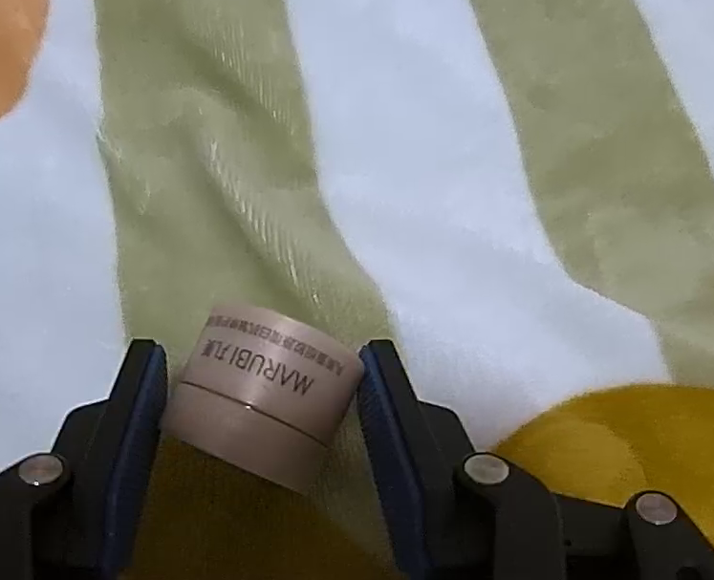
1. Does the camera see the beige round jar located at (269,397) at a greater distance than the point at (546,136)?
nope
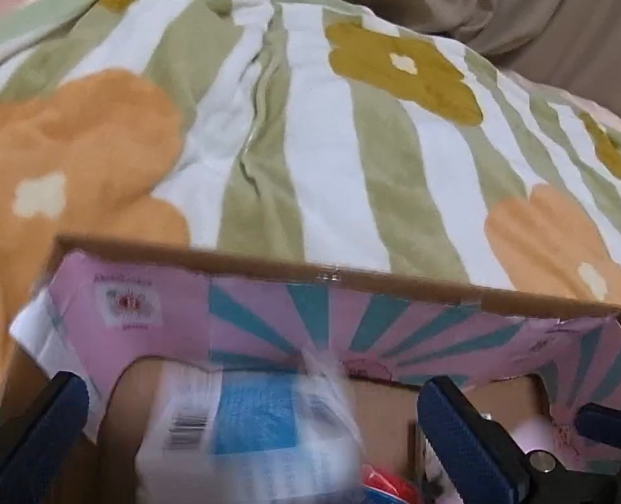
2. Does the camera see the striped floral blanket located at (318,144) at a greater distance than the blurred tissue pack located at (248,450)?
yep
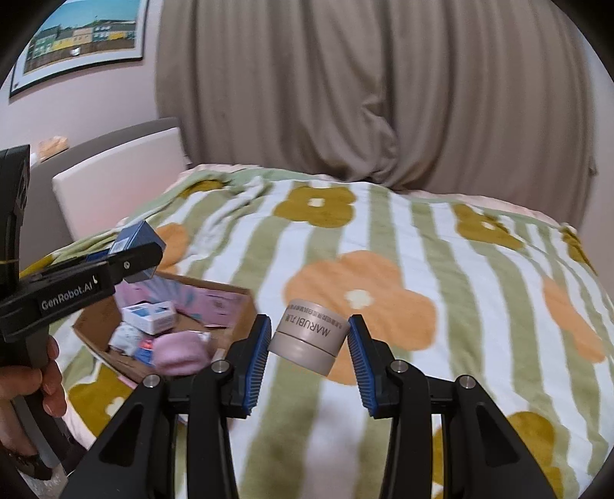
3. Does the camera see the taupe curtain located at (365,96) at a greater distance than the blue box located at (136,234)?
yep
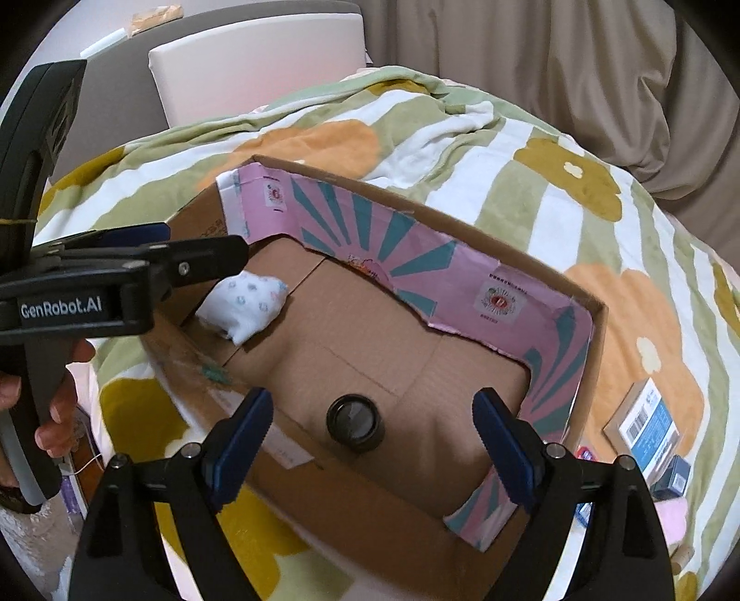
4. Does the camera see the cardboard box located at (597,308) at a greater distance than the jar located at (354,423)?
nope
